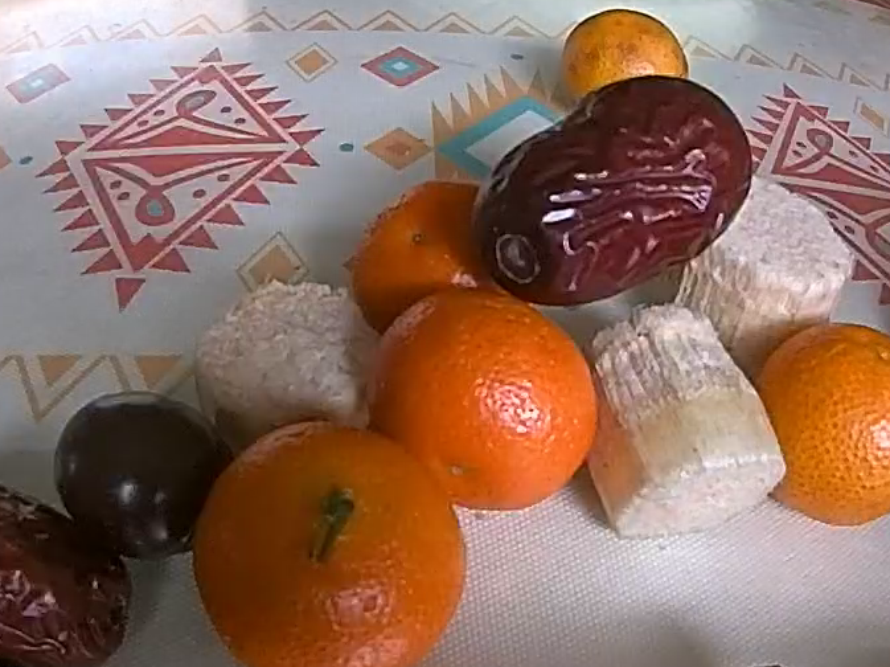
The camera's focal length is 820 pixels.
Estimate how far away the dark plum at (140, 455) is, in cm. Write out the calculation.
Actual size ~ 2.1 cm
Edge pixels: (105, 534), (167, 398)
Size in the image = sqrt((167 - 105)**2 + (534 - 398)**2) = 149 px
Distance = focal length * actual size / size in the image = 820 * 2.1 / 149 = 11.6 cm
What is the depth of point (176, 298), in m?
0.161
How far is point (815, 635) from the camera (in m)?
0.118
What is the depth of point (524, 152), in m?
0.115
